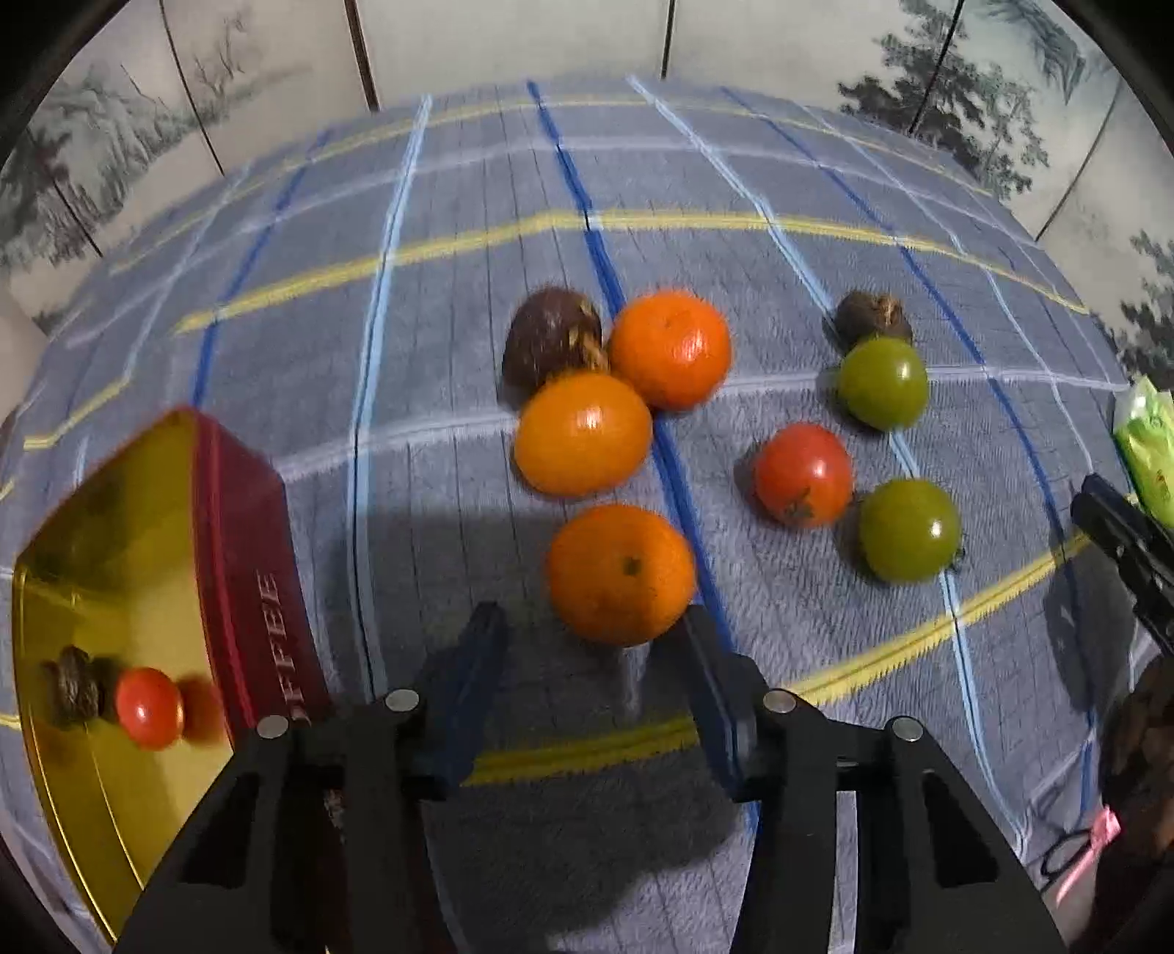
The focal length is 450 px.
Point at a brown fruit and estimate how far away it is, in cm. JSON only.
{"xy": [556, 332], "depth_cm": 12.4}
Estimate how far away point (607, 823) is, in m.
0.102
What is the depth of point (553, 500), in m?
0.139
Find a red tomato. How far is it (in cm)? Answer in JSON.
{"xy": [805, 465], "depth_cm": 11.7}
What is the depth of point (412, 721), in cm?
6.9
